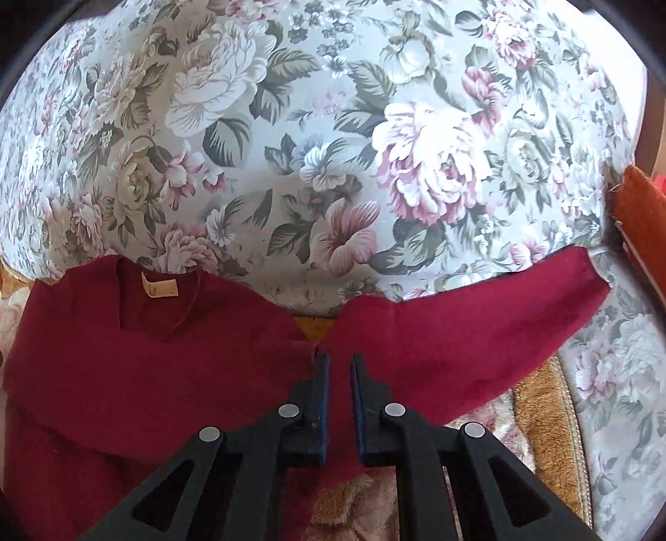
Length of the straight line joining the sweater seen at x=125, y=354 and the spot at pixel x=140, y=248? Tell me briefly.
Around 11 centimeters, point to point.
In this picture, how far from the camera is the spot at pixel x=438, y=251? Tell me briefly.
Approximately 22 centimeters.
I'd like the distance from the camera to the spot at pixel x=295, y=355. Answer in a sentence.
The spot at pixel x=295, y=355 sits about 19 centimeters away.
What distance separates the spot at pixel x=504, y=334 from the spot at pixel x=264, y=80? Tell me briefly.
33 centimeters
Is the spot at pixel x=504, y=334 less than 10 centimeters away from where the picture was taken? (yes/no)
no
